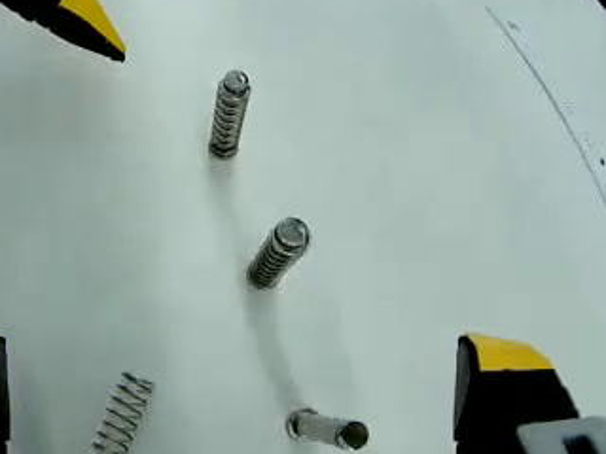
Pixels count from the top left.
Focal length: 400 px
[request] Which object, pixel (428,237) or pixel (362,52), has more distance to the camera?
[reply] pixel (362,52)
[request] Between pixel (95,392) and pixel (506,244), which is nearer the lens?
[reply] pixel (95,392)
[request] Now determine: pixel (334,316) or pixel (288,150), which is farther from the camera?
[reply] pixel (288,150)
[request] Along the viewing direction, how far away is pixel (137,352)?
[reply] 0.168 meters
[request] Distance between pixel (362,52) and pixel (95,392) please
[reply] 0.293 meters
